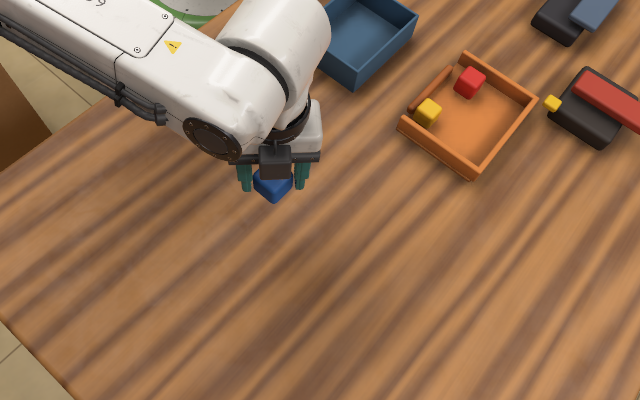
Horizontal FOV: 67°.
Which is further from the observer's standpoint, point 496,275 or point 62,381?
point 496,275

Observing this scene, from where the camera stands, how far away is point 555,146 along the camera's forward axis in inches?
32.57

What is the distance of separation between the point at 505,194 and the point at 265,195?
41.2cm

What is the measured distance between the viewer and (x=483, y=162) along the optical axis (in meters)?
0.755

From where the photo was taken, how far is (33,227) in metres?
0.684

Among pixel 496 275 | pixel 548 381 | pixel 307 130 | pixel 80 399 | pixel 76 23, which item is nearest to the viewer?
pixel 76 23

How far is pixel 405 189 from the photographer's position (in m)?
0.765

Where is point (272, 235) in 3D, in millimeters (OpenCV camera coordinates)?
(-70, 52, 711)

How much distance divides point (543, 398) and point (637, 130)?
1.526 feet

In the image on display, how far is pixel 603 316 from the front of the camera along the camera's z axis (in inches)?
27.70

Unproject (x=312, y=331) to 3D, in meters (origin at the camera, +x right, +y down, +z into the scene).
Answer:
(-0.010, 0.178, 0.657)

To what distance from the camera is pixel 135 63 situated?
313 mm

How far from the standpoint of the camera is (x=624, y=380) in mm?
667

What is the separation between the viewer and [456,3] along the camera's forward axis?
95.6cm

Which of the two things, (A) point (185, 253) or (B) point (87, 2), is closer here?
(B) point (87, 2)

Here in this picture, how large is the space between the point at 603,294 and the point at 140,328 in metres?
0.663

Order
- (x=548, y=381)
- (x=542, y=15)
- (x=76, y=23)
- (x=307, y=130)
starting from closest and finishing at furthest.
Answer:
(x=76, y=23), (x=307, y=130), (x=548, y=381), (x=542, y=15)

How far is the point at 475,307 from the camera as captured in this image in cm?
69.2

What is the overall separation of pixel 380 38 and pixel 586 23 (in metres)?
0.377

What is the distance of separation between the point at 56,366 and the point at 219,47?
493mm

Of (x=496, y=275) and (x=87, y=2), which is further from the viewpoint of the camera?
(x=496, y=275)

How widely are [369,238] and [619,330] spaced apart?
38.1cm

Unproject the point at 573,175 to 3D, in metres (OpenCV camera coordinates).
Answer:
(0.422, -0.041, 0.805)
